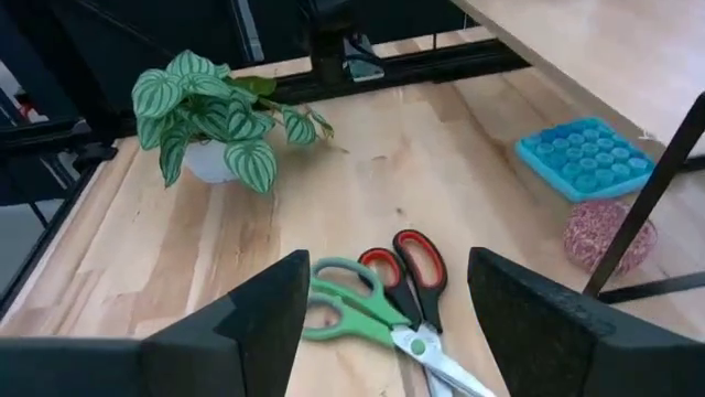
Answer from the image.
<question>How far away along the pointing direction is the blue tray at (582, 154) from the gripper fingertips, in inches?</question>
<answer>10.7</answer>
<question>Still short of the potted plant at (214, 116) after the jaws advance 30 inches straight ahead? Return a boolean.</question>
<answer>false</answer>
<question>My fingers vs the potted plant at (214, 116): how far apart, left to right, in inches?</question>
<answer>left 6.1</answer>
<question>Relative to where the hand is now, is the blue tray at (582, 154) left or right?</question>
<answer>right</answer>
